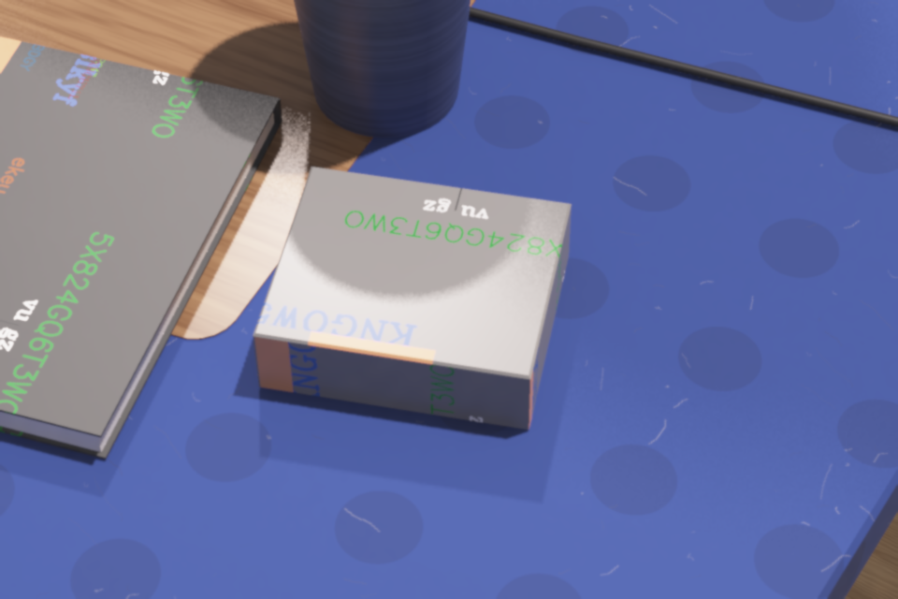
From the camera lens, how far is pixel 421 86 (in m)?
0.72

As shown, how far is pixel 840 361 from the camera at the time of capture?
26.39 inches

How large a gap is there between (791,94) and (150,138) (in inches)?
8.64

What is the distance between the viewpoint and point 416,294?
0.66 meters

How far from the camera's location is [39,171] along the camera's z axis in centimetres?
70.9

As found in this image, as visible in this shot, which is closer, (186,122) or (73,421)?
(73,421)

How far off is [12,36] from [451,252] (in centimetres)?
20.3

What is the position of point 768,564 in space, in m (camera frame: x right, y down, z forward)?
(0.092, 0.076, 0.622)

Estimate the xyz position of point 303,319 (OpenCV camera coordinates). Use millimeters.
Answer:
(-44, 6, 649)

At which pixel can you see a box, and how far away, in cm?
[414,297], 65.5 cm

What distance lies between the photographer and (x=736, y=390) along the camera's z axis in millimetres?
663

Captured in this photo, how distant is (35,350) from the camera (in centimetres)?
66.0

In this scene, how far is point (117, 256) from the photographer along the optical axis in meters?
0.68

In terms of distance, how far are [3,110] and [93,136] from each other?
3.4 cm

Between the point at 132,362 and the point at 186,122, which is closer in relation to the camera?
the point at 132,362

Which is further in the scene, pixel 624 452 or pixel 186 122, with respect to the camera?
pixel 186 122

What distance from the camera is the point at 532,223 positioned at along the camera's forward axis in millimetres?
674

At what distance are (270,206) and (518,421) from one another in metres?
0.12
